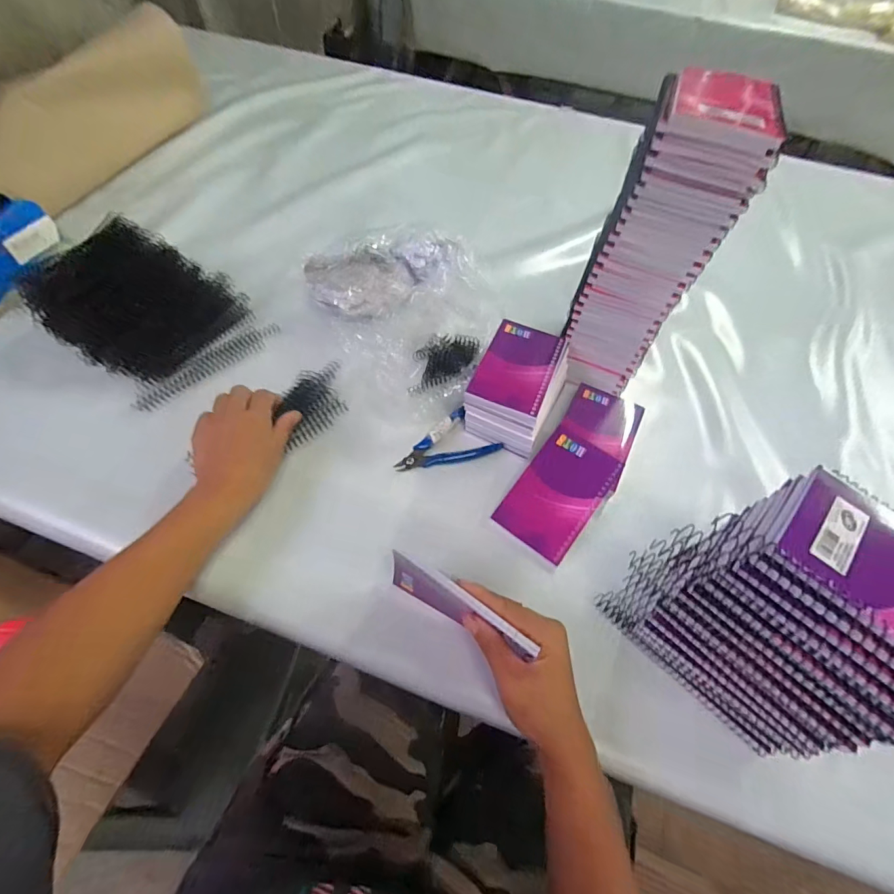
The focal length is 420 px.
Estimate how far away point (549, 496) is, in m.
0.430
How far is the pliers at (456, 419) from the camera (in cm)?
46.5
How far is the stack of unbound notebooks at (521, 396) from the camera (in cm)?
48.7
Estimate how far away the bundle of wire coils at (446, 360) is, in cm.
52.9
